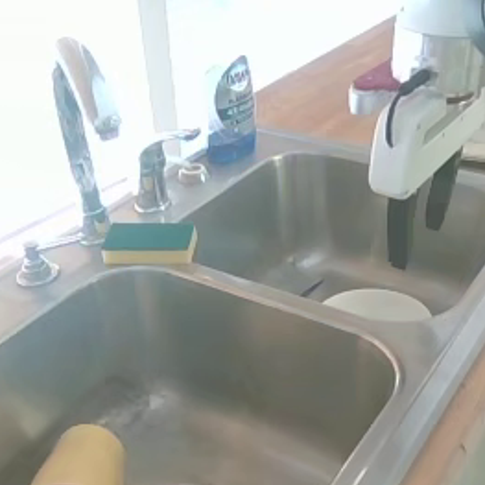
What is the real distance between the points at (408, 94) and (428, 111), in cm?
2.7
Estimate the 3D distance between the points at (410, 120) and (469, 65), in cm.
7.3
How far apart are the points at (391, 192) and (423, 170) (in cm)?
4.2
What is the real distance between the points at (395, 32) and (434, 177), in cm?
17.4
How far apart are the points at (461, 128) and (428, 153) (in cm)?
7.9
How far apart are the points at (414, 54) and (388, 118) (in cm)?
7.0
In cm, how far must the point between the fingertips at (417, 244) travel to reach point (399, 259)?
4.9
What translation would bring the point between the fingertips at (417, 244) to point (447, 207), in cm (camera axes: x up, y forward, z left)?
3.9, 0.9, -3.2
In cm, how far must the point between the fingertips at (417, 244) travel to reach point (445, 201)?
5.3
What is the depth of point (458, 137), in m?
0.687
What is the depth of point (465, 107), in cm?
68.5
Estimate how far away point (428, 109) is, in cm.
59.9
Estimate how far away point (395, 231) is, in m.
0.684
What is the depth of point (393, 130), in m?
0.585
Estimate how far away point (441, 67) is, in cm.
59.8
